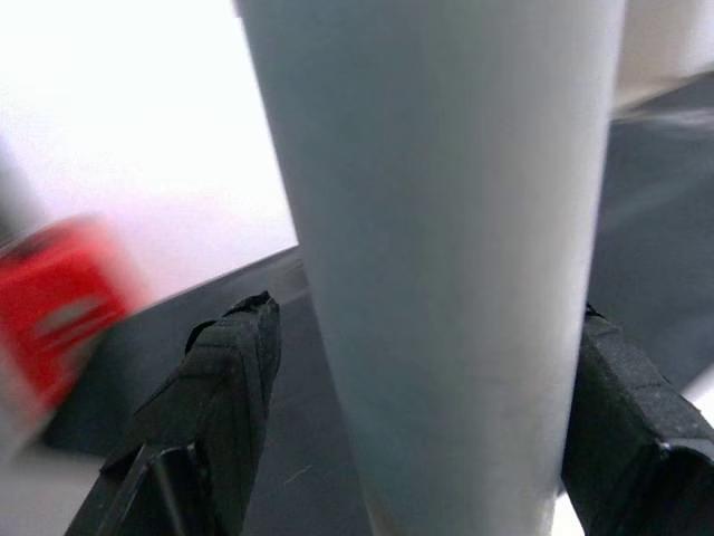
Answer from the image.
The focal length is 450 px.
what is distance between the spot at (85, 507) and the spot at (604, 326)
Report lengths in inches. roughly 3.1 inches
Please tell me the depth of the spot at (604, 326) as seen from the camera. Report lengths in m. roughly 0.075 metres
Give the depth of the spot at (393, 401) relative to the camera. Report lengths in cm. roughly 6.2 centimetres
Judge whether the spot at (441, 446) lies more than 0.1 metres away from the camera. no
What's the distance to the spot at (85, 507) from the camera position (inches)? roughly 2.2 inches
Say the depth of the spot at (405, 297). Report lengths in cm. roughly 5.3 centimetres
